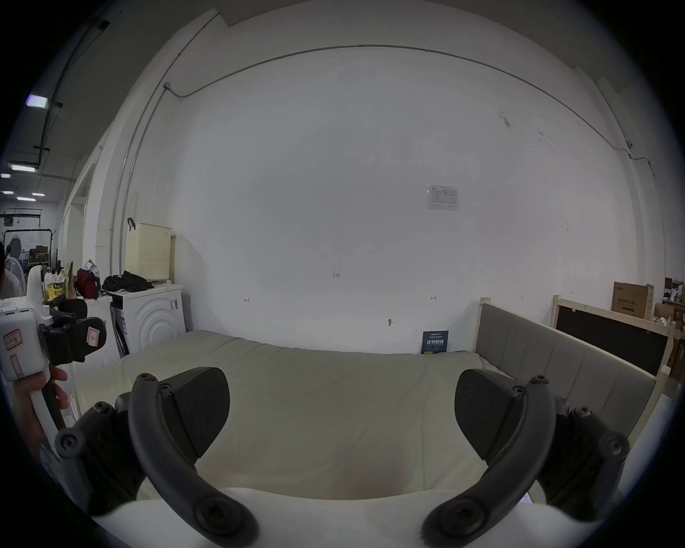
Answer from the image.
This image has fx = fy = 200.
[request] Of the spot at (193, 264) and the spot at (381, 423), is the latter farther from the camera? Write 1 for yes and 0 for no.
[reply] 0
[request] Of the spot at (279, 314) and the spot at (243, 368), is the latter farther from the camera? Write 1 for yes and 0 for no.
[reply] 0
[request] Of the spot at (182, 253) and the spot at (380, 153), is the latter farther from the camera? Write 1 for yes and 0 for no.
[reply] 0
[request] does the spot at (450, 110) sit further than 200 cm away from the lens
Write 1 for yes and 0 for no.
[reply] 0
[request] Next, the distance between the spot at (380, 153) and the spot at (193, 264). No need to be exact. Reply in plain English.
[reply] The segment joining the spot at (380, 153) and the spot at (193, 264) has a length of 167 cm.
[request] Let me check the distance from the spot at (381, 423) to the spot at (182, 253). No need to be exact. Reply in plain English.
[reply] The distance separating the spot at (381, 423) and the spot at (182, 253) is roughly 189 cm.
